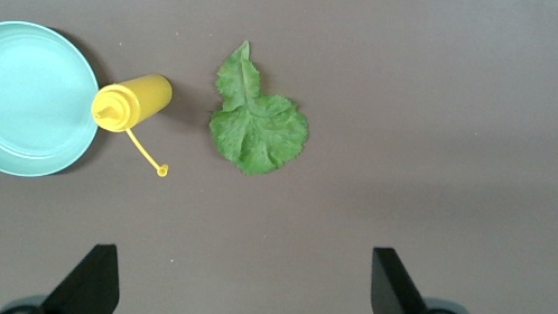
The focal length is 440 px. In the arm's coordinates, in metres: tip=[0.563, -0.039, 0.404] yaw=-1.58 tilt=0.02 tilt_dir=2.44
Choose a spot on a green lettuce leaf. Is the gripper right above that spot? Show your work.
Green lettuce leaf: at (258, 122)
Spot straight below the gripper: (269, 106)
Offset right in the image ≈ -0.015 m
Offset up in the image ≈ -0.022 m
Image right, in the arm's axes = (cos(yaw), sin(yaw)) = (cos(-1.58), sin(-1.58)) = (-0.009, -1.000)
Image up, in the arm's axes = (-sin(yaw), cos(yaw)) = (1.000, -0.009)
Move = offset right × image right + offset up × image up = -0.015 × (-0.009, -1.000) + (-0.022) × (1.000, -0.009) = (-0.022, 0.015) m
Goal = tip + move = (0.563, -0.039) + (-0.022, 0.015) = (0.541, -0.024) m
Distance to move = √((-0.022)² + 0.015²) = 0.027 m
Lined up (within 0.02 m)? 0.027 ≥ 0.02, so no
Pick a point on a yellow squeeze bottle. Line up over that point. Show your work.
Yellow squeeze bottle: at (135, 103)
Spot straight below the gripper: (269, 106)
Offset right in the image ≈ -0.130 m
Offset up in the image ≈ 0.022 m
Image right, in the arm's axes = (cos(yaw), sin(yaw)) = (cos(-1.58), sin(-1.58)) = (-0.009, -1.000)
Image up, in the arm's axes = (-sin(yaw), cos(yaw)) = (1.000, -0.009)
Move = offset right × image right + offset up × image up = -0.130 × (-0.009, -1.000) + 0.022 × (1.000, -0.009) = (0.023, 0.130) m
Goal = tip + move = (0.563, -0.039) + (0.023, 0.130) = (0.586, 0.091) m
Distance to move = √(0.023² + 0.130²) = 0.132 m
Lined up before the move (within 0.02 m)? 0.132 ≥ 0.02, so no
